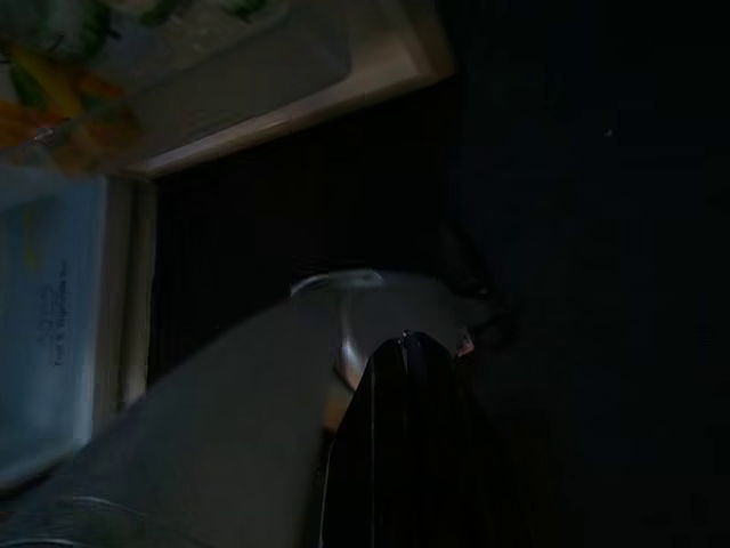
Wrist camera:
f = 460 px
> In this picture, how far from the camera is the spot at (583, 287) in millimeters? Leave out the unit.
573
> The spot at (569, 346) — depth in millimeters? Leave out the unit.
576
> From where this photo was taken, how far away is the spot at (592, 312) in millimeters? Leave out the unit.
570
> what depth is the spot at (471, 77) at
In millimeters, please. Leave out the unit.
594
